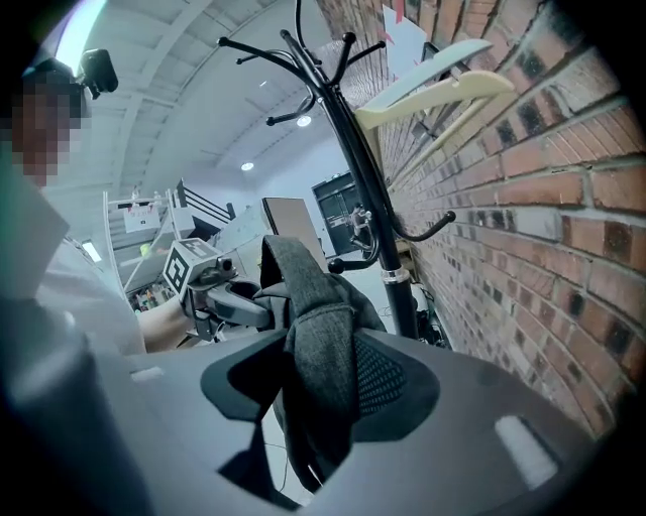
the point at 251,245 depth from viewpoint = 80.9in
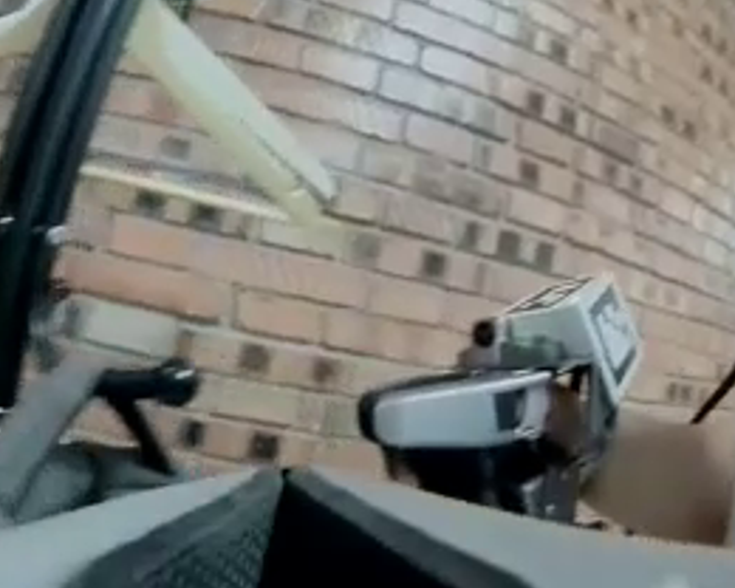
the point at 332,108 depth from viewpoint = 22.4in
